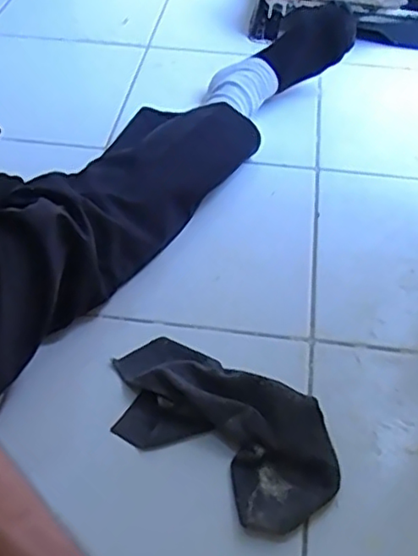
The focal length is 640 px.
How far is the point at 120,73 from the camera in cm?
109.1

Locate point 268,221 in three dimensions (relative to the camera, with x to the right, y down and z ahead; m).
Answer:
(0.077, -0.072, 0.818)

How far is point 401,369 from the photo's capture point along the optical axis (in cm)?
66.3

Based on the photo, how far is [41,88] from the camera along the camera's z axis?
3.689 ft

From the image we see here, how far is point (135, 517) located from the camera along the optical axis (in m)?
0.561

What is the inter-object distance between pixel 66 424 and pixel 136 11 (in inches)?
34.87

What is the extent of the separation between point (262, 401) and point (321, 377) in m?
0.090

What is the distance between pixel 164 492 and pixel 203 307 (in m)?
0.212

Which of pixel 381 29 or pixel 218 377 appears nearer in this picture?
pixel 218 377

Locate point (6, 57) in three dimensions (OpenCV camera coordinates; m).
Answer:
(-0.357, -0.390, 1.121)

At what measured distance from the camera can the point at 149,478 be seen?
0.584 metres

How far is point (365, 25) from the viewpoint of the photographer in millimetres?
1089

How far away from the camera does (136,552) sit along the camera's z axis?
54.0cm

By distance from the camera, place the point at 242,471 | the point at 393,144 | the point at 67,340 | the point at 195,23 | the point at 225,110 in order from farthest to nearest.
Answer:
1. the point at 195,23
2. the point at 393,144
3. the point at 225,110
4. the point at 67,340
5. the point at 242,471

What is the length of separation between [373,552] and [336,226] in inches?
15.98

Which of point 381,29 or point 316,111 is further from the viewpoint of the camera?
point 381,29

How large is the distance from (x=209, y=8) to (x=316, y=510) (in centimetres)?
100.0

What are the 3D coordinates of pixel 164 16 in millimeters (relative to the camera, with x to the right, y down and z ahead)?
(-82, -485, 1174)

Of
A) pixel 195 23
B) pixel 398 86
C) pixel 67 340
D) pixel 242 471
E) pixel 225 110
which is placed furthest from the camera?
pixel 195 23

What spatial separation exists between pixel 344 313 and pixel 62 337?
308 millimetres

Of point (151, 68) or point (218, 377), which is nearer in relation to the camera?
point (218, 377)

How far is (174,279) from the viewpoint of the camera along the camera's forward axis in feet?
2.441

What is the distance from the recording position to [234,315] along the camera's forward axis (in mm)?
709
